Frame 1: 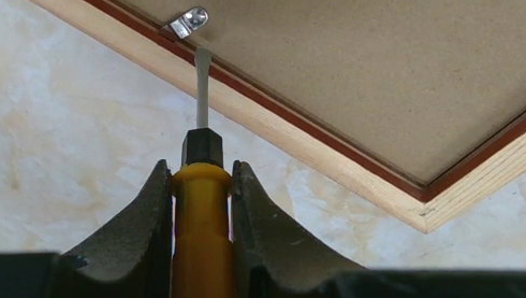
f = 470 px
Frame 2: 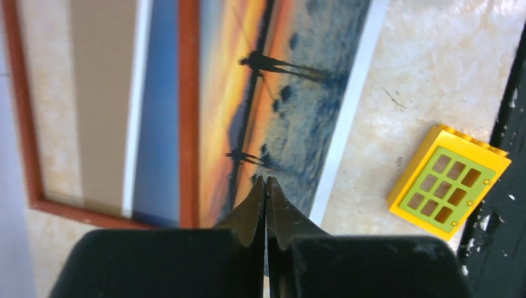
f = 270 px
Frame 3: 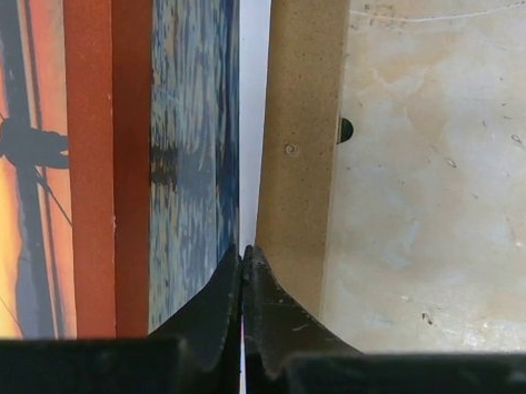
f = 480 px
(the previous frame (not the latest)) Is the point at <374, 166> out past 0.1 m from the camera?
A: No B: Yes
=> B
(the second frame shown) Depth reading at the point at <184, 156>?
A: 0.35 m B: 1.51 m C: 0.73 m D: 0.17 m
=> A
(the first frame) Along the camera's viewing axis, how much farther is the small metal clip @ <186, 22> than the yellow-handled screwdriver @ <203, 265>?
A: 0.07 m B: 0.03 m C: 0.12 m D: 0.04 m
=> A
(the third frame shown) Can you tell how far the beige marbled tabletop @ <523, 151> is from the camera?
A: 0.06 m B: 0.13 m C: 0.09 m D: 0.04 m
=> B
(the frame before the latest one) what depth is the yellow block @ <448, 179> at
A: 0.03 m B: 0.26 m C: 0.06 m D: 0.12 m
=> B
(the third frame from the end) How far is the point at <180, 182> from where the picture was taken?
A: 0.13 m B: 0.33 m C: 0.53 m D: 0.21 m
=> A
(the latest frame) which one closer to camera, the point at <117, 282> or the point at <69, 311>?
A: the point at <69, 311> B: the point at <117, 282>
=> B
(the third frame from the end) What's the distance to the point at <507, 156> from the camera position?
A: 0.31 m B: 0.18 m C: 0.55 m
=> B
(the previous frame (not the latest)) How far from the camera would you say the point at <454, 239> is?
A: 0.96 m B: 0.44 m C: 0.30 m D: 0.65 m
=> C
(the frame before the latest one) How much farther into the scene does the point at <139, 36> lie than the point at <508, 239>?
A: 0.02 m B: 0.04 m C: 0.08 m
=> C
